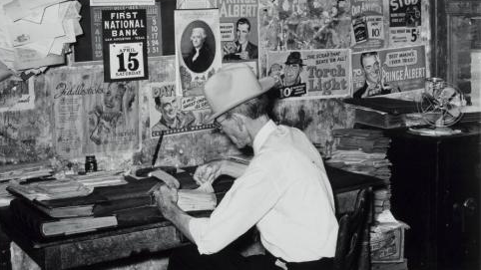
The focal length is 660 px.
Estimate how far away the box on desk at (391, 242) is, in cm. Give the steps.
Edge pixels: (388, 222), (388, 263)
Physical size ≈ 29.1 cm
Apparent size = 263 - 222 = 41 px
Distance from the camera = focal length * physical size / apparent size = 660 * 29.1 / 41 = 468.4 cm
